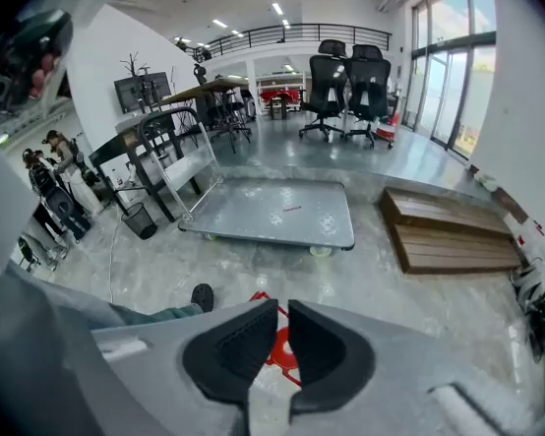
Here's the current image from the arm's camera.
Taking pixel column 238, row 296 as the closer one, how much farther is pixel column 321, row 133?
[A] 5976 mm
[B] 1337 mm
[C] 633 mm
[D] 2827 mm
[B] 1337 mm
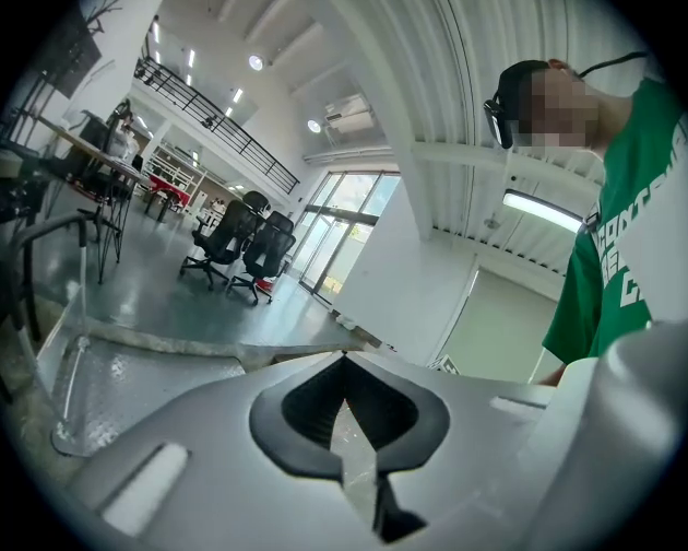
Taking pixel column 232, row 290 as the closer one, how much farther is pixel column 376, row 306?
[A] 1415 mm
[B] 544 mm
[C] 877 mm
[A] 1415 mm
